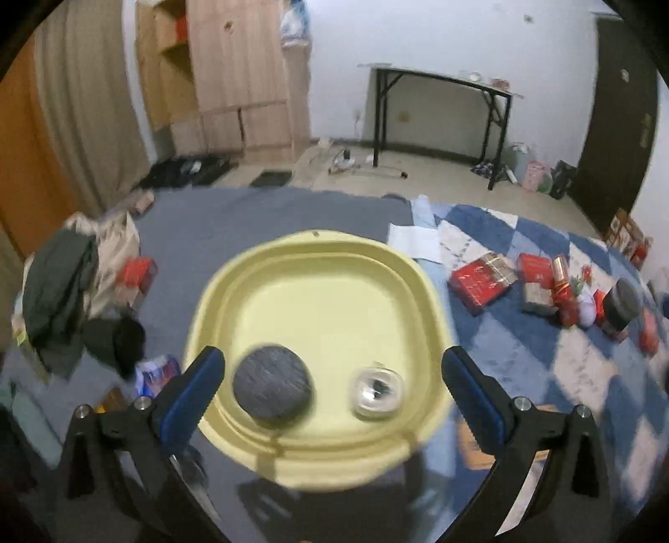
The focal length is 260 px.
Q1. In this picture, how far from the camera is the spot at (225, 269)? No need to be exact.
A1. ~28 centimeters

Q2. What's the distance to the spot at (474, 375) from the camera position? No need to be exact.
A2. ~8 centimeters

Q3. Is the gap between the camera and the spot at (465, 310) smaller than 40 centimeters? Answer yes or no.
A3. yes

